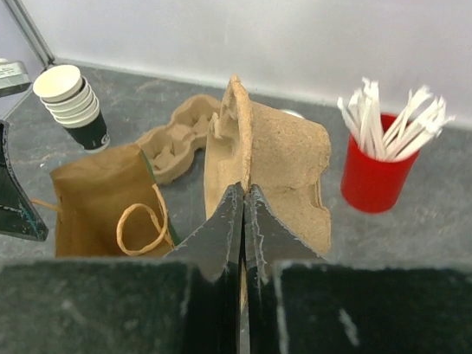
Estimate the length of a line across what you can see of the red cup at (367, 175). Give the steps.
True size ≈ 9.8 cm
Opposite edges: (343, 170), (402, 184)
Apparent size = √((402 - 343)² + (184 - 170)²) = 61 px
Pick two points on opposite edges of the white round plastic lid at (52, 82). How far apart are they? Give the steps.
True size ≈ 8.9 cm
Opposite edges: (33, 89), (81, 74)
Apparent size = √((81 - 33)² + (89 - 74)²) = 50 px
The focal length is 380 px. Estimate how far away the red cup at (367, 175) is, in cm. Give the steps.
Distance from the camera = focal length · true size / apparent size = 380 · 9.8 / 61 = 61.0 cm
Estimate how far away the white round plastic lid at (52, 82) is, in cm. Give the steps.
Distance from the camera = focal length · true size / apparent size = 380 · 8.9 / 50 = 67.6 cm
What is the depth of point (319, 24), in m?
0.741
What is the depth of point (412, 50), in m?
0.720
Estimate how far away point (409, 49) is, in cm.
72.0
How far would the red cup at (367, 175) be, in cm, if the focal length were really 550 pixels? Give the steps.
Distance from the camera = focal length · true size / apparent size = 550 · 9.8 / 61 = 88.4 cm
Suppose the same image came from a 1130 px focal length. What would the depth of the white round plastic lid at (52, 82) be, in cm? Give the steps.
Distance from the camera = focal length · true size / apparent size = 1130 · 8.9 / 50 = 201.1 cm
